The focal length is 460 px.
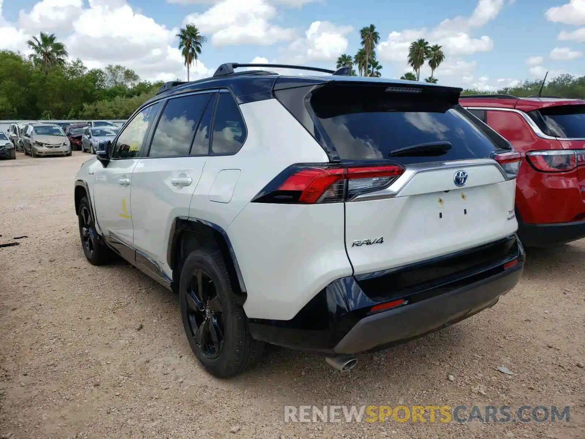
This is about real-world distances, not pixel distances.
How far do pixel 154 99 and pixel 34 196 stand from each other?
8015 mm

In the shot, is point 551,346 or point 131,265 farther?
point 131,265

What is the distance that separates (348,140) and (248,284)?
913 millimetres

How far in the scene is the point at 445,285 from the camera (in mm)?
2410

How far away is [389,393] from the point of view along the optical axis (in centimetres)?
279

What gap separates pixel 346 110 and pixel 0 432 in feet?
8.42

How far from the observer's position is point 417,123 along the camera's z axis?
2.57 metres

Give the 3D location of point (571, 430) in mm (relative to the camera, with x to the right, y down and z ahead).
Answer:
(1487, 1126, 2436)

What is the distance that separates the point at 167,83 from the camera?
3.90 m

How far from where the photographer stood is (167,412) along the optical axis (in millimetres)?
2641

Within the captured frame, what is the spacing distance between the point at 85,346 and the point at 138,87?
78423 millimetres

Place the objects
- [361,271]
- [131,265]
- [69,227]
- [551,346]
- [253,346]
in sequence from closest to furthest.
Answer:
[361,271], [253,346], [551,346], [131,265], [69,227]

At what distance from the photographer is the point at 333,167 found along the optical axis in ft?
7.02

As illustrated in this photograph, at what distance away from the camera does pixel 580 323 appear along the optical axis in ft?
12.0

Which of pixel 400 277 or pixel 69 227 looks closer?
pixel 400 277

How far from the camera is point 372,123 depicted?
240 cm

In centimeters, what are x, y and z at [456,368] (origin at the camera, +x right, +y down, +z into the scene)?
(109, 99, 304)

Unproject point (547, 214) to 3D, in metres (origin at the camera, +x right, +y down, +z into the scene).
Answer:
(2.45, -0.04, 4.39)

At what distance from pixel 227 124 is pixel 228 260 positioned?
0.86m

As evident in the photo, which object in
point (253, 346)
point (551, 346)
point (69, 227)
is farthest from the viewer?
point (69, 227)

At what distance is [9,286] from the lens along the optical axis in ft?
15.4

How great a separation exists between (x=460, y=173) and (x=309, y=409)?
159cm

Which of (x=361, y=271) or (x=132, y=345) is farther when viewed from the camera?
(x=132, y=345)
